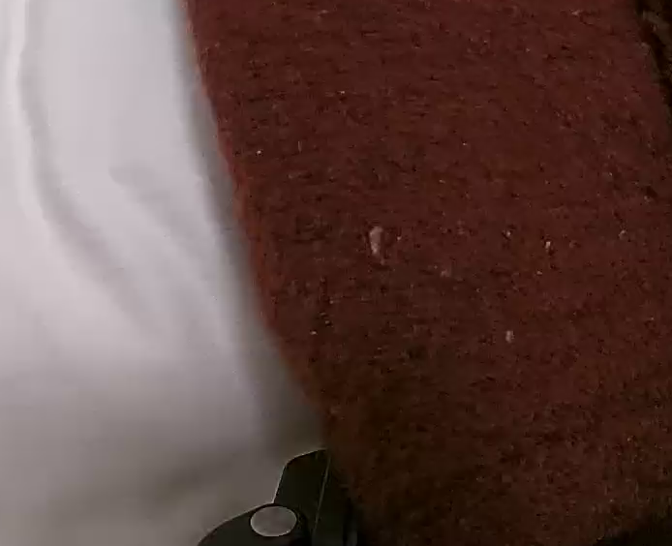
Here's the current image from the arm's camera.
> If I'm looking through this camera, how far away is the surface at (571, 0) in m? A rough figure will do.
Around 0.10 meters.
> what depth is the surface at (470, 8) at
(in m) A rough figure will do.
Around 0.10 meters.
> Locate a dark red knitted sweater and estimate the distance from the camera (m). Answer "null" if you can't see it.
(499, 180), 0.09 meters
